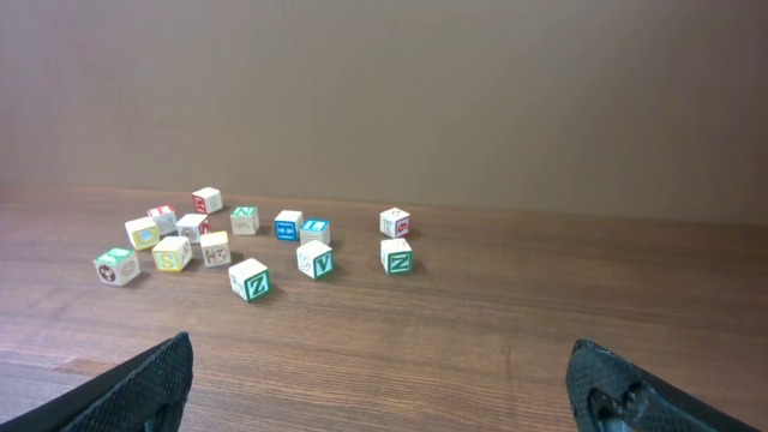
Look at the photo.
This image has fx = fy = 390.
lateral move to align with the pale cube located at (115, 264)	Left by 294 mm.
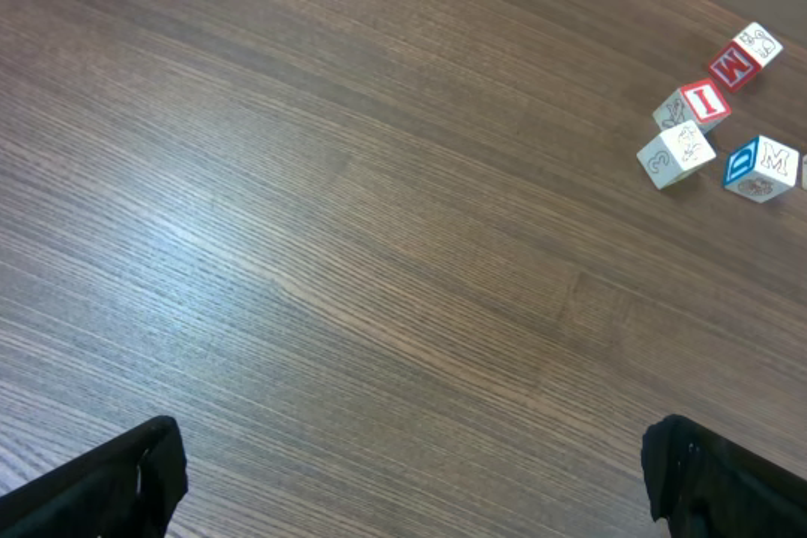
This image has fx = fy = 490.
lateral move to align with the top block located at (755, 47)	Right by 246 mm.
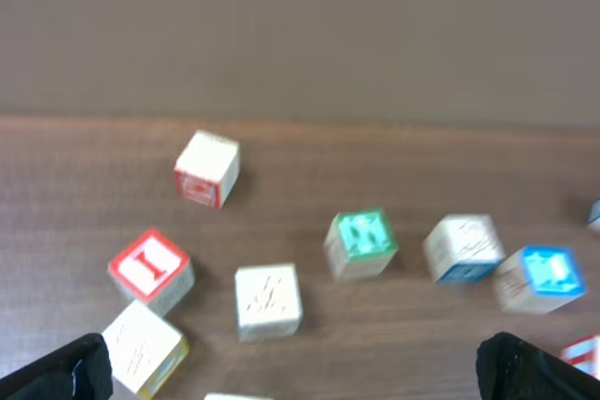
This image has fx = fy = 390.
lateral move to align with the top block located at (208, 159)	Left by 57 mm.
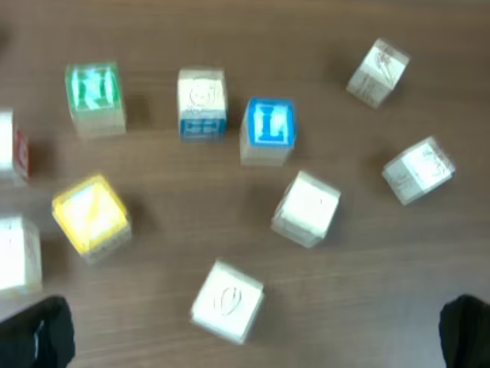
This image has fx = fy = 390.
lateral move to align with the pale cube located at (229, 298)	Left by 17 mm.
